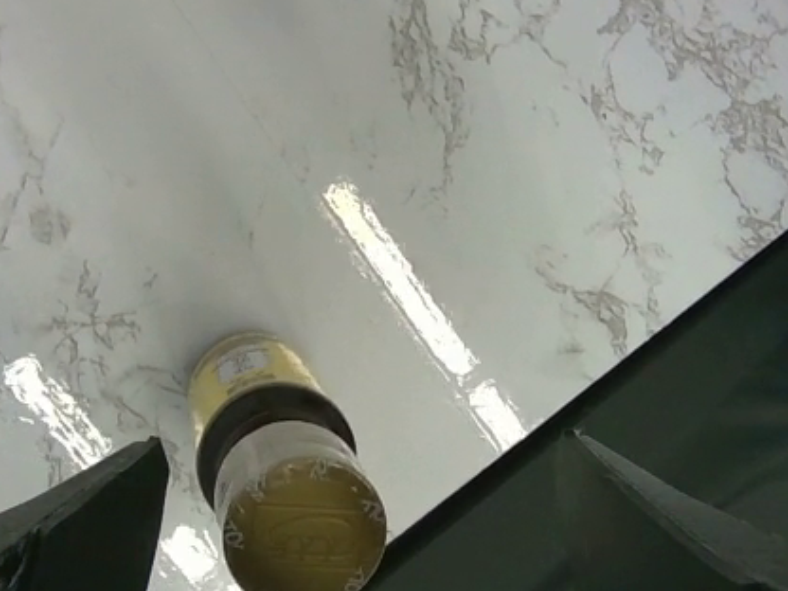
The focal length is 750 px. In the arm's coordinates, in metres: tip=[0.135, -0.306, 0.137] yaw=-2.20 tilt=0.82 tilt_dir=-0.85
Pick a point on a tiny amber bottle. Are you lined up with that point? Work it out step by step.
Tiny amber bottle: pixel (294, 512)
Going straight down, the gripper lands at: (356, 458)
Error right in the picture ≈ -0.016 m
Error up in the picture ≈ -0.003 m
Picture right, in the arm's axes = (cos(yaw), sin(yaw)) = (cos(-2.20), sin(-2.20)) = (-0.589, -0.808)
Picture up, in the arm's axes = (-sin(yaw), cos(yaw)) = (0.808, -0.589)
Move = error right × picture right + error up × picture up = -0.016 × (-0.589, -0.808) + (-0.003) × (0.808, -0.589) = (0.007, 0.015) m
New position = tip + move = (0.135, -0.306) + (0.007, 0.015) = (0.142, -0.291) m
Length of the move = √(0.007² + 0.015²) = 0.017 m
Lined up (within 0.02 m)? 0.017 < 0.02, so yes
